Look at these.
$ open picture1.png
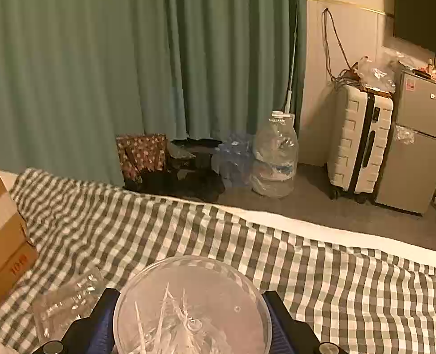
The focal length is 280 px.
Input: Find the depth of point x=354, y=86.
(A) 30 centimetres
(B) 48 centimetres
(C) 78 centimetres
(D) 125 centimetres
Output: D
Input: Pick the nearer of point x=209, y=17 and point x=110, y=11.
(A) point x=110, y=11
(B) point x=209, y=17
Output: A
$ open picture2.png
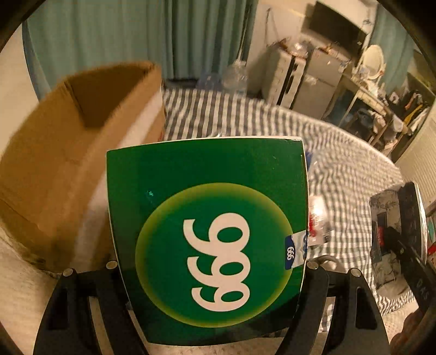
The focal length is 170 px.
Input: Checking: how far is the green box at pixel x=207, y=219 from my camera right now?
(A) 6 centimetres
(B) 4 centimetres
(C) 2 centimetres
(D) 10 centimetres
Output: A
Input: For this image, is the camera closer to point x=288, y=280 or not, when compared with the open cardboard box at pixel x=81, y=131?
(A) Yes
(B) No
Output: A
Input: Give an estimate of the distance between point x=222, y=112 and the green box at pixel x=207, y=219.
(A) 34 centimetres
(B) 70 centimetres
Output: A
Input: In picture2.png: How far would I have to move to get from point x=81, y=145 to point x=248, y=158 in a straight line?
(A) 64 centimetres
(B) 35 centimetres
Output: B
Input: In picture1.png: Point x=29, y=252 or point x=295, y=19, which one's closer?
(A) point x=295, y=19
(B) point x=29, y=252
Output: B
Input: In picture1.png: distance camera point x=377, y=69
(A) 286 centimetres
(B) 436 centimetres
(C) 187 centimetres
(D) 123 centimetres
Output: D
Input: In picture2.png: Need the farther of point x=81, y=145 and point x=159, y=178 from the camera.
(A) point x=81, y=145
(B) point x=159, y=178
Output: A
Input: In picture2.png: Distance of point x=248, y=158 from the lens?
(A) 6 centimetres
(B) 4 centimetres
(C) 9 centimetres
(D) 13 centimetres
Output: A
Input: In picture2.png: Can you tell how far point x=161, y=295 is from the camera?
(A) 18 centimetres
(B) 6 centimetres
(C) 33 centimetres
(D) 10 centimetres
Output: B
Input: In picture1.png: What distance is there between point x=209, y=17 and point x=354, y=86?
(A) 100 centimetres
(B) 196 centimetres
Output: A
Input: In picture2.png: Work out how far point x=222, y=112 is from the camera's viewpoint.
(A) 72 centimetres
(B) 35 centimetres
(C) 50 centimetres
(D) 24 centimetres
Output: B
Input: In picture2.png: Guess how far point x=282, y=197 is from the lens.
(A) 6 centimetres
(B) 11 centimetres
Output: A
